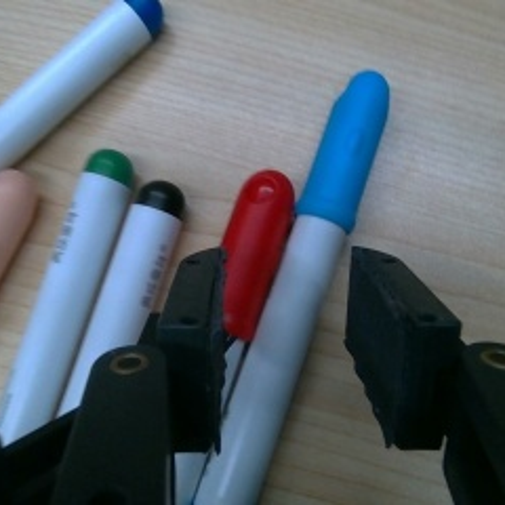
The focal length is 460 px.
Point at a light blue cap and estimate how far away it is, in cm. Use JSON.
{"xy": [352, 135], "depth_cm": 12.7}
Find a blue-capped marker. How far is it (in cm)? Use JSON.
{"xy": [230, 482], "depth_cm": 11.5}
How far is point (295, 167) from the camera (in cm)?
14.1
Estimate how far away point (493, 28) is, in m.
0.14
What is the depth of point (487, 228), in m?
0.13
